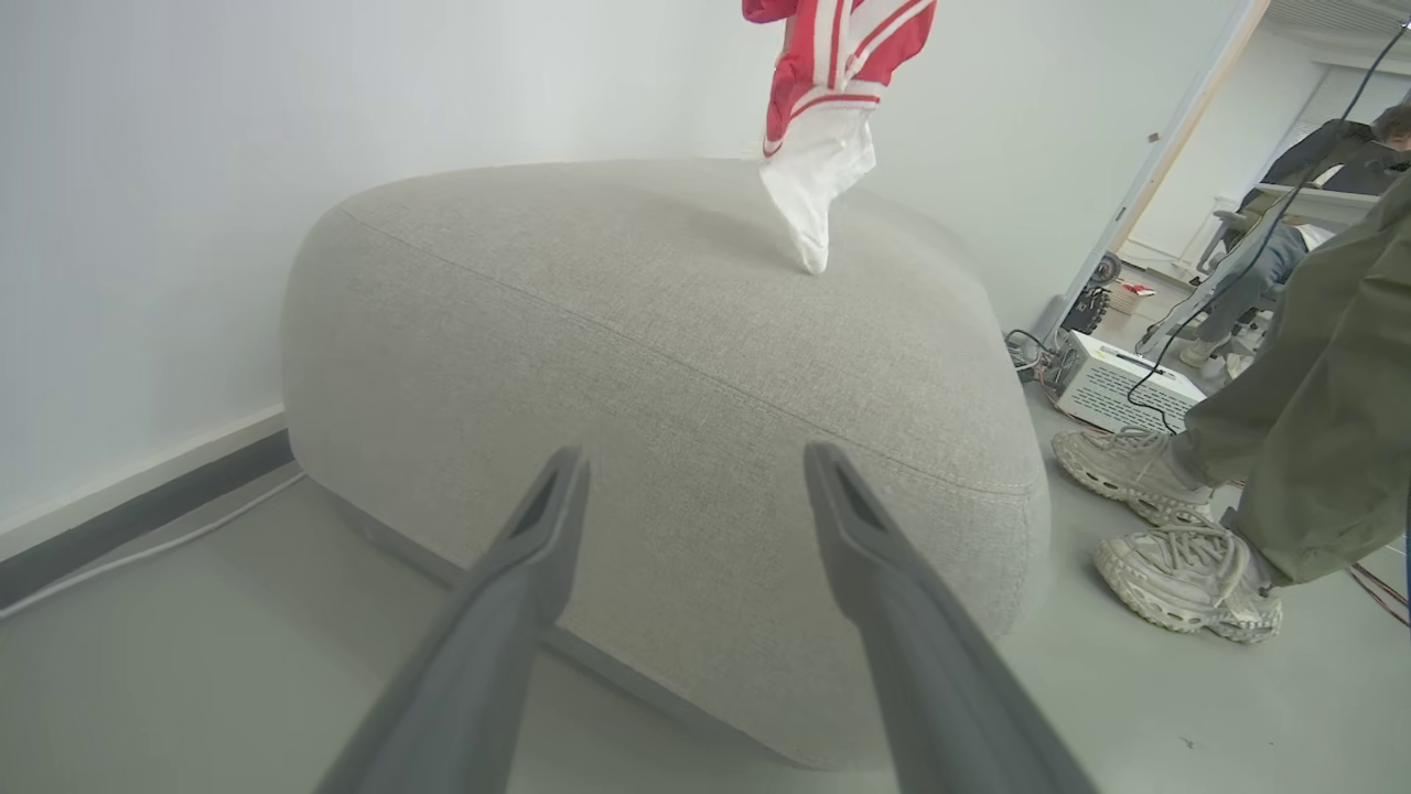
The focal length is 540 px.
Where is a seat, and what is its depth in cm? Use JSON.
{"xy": [661, 352], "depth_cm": 30.7}
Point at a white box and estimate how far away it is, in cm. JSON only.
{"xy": [1118, 379], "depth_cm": 122.6}
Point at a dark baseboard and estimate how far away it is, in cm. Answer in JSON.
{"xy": [131, 519], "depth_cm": 45.7}
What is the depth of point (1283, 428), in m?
0.673
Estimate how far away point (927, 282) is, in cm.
45.2
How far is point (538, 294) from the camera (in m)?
0.325
